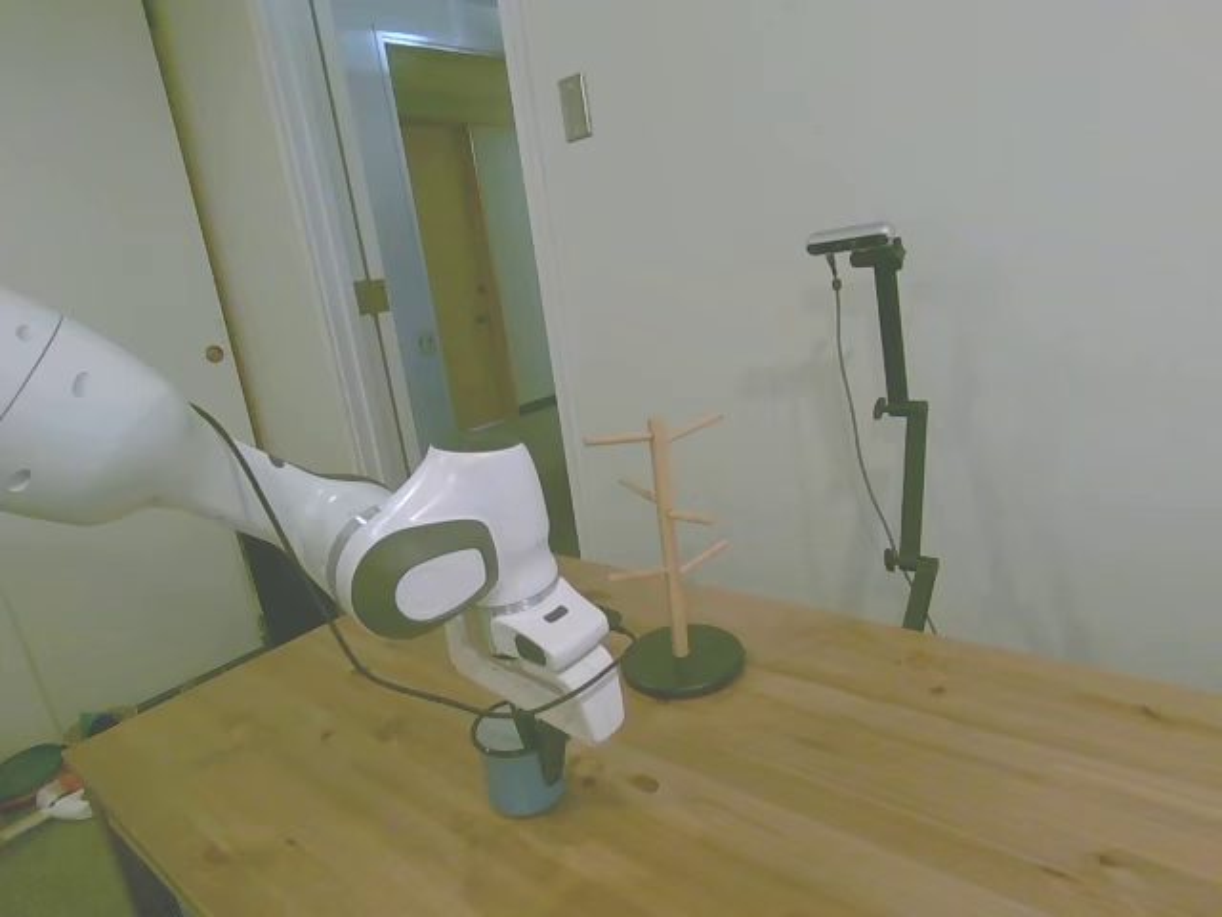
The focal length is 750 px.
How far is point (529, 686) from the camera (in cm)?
64.2
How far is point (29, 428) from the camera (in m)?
0.373
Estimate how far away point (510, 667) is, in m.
0.658
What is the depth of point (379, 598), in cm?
51.8
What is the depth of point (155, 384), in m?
0.427
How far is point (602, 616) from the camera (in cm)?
61.0
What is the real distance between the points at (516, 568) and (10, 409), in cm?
33.1
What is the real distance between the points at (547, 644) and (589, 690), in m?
0.050
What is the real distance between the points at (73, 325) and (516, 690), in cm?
42.9
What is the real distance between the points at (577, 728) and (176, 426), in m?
0.371
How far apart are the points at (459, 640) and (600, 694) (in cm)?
17.4
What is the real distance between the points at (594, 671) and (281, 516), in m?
0.272
